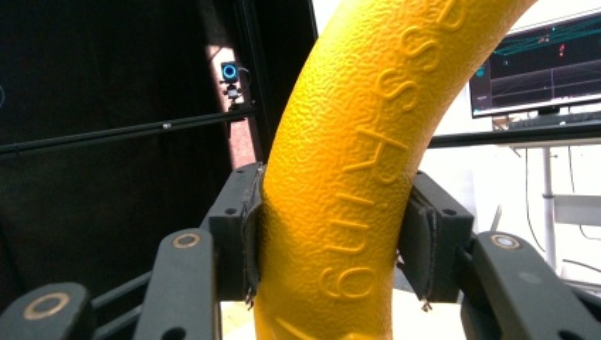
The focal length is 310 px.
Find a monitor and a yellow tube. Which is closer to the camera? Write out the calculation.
Monitor: pixel (539, 74), depth ~ 125.2 cm
Yellow tube: pixel (399, 53), depth ~ 6.7 cm
Compare the depths: 6.7 < 125.2
Closer to the camera: yellow tube
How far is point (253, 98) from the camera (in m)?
1.51
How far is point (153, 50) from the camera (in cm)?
120.4
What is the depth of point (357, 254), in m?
0.08
